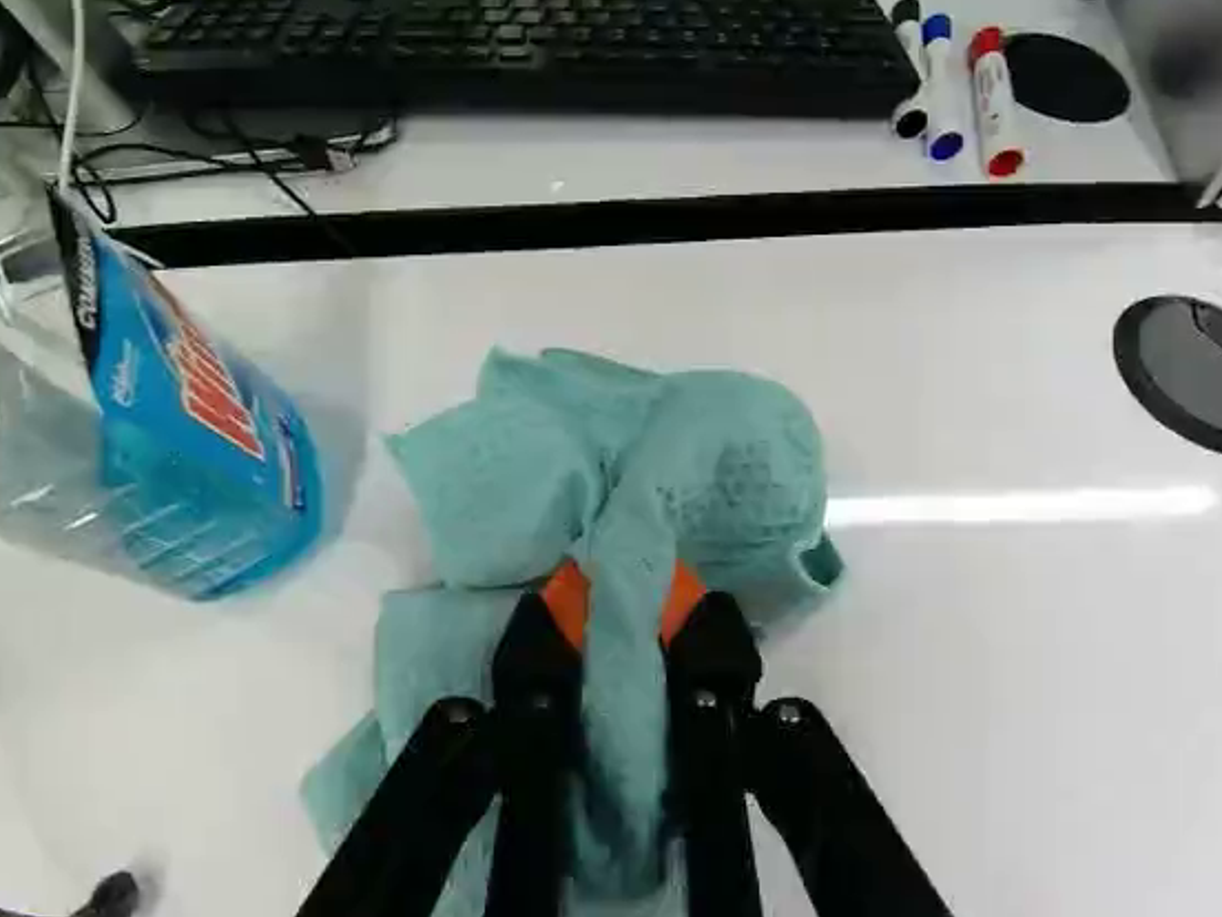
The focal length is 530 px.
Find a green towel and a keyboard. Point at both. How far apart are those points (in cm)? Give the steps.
Green towel: pixel (607, 464), depth ≈ 15.7 cm
Keyboard: pixel (514, 43), depth ≈ 28.9 cm
Offset across the image ≈ 24.5 cm
Depth offset = 28.9 − 15.7 = 13.2 cm
Straight-line distance = √(offset across the image² + depth offset²) = √(24.5² + 13.2²) = 27.8 cm
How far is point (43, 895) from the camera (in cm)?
17.1
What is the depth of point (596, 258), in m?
0.277
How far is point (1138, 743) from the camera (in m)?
0.188
